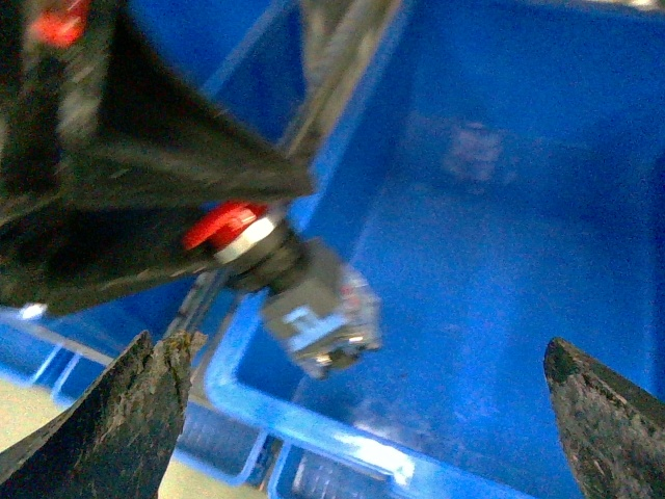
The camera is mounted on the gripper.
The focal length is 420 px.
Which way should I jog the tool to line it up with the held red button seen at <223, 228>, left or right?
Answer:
Hmm, left.
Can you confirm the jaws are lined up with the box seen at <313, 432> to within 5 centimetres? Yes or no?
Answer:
No.
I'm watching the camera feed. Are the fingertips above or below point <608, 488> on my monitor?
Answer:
The fingertips appear above point <608, 488> in the frame.
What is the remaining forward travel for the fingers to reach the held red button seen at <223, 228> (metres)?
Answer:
0.045 metres from the fingertips.
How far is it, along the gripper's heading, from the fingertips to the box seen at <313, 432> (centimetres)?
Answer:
It's 6.0 centimetres.
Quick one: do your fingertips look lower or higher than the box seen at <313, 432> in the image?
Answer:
The fingertips are higher in the image.
